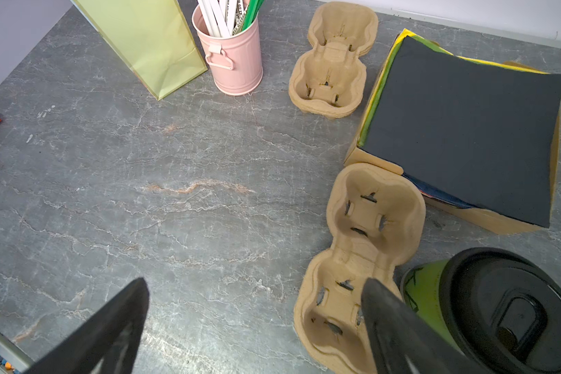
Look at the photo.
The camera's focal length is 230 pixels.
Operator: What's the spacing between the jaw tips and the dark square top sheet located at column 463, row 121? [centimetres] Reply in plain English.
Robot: The separation between the fingertips and the dark square top sheet located at column 463, row 121 measures 35.7 cm.
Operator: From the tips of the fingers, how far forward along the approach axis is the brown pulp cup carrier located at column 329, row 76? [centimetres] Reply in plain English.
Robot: Measured along the approach axis, the fingertips are short of the brown pulp cup carrier located at column 329, row 76 by 33.1 cm.
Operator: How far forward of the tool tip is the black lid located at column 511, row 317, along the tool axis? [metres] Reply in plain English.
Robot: Counting only the direction the gripper points, the black lid located at column 511, row 317 is ahead of the jaw tips by 0.040 m.
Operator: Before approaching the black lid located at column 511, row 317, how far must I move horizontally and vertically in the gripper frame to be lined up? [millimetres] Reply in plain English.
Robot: The alignment correction needed for the black lid located at column 511, row 317 in the gripper's own frame is 192 mm right and 86 mm down.
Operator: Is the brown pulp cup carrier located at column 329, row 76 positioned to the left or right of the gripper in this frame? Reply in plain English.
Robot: The brown pulp cup carrier located at column 329, row 76 lies to the gripper's right.
